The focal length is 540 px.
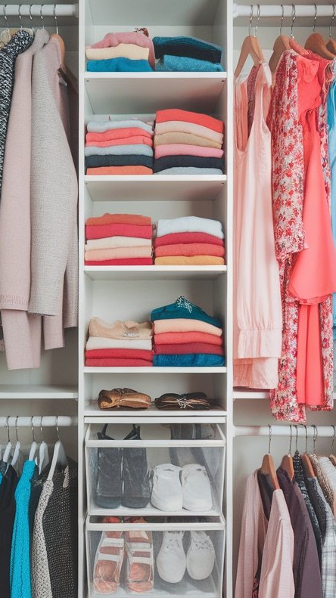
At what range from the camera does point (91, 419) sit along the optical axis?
1511mm

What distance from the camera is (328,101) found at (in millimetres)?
1641

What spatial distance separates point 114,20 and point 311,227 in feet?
3.39

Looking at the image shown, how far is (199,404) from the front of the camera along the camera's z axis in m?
1.54

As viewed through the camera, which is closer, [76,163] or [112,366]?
[112,366]

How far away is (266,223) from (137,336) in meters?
0.49

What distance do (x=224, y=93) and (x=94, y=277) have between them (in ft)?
2.22

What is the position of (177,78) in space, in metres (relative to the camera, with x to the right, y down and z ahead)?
(0.02, -0.62, 1.61)

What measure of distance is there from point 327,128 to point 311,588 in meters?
1.27

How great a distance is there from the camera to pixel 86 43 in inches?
69.8

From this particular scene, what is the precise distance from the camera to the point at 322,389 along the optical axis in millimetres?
1505

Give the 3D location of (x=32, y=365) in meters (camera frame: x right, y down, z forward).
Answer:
(-0.36, 0.18, 1.41)

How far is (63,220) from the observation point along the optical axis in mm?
1466

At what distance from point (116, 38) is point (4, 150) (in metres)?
0.49

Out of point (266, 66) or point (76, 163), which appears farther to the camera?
point (76, 163)

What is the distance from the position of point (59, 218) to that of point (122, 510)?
2.67 ft

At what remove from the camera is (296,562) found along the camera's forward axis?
1400mm

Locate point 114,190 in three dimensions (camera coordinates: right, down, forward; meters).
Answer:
(-0.17, -0.34, 1.72)

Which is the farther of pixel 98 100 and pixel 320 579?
pixel 98 100

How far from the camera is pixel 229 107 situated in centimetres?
159

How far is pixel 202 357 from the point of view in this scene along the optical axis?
1558 millimetres
